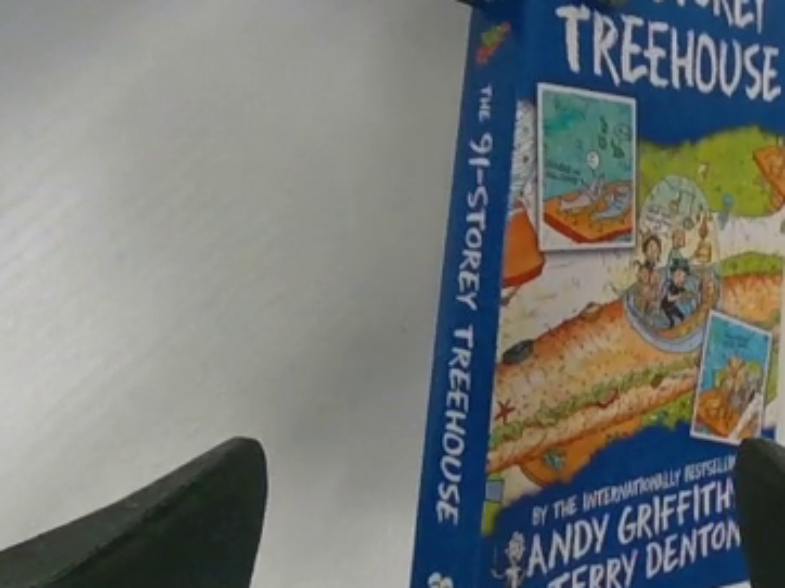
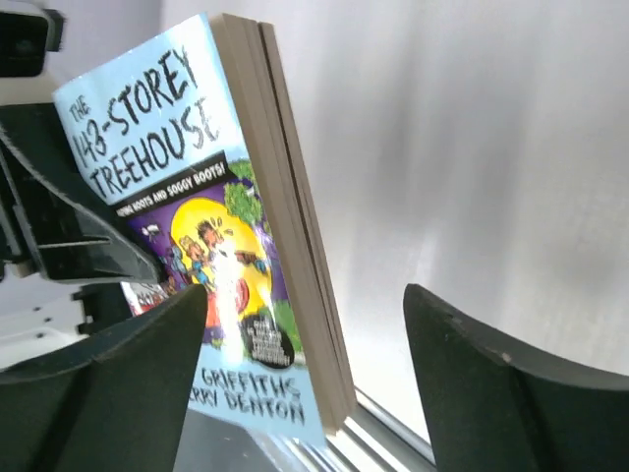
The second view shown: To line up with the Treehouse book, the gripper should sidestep left.
